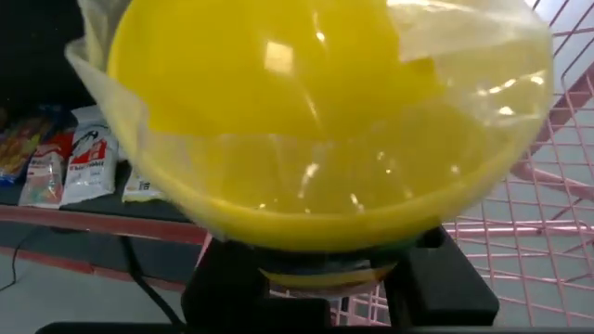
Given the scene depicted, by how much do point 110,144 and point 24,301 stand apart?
100.5cm

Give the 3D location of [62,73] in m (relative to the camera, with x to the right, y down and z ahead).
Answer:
(-0.538, -0.217, 0.701)

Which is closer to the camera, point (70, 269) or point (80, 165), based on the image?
point (80, 165)

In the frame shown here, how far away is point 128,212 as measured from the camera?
0.540 meters

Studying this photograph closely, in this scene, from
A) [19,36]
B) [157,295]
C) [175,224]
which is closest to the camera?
[175,224]

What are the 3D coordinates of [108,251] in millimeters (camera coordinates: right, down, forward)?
(-631, 286, 1024)

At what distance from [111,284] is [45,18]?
84.6 centimetres

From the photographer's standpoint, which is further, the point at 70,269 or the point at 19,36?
the point at 70,269

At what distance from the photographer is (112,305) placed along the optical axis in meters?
1.004

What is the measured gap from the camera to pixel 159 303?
0.927 meters

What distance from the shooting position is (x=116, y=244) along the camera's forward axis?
1027 millimetres

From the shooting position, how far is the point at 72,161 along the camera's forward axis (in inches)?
24.14

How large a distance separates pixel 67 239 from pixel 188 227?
934 millimetres

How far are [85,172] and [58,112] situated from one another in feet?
0.969

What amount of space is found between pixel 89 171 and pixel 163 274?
44.8cm

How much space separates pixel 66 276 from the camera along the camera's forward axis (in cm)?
112.9

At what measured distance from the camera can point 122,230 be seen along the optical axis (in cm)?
57.3

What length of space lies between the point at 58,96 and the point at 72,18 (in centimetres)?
31.7

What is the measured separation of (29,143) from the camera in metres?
0.730

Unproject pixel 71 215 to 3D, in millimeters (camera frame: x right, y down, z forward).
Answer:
(-444, 96, 600)

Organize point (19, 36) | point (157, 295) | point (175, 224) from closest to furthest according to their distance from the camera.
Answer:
point (175, 224) → point (19, 36) → point (157, 295)

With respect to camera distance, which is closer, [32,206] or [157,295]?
[32,206]

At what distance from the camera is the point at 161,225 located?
51.3 cm
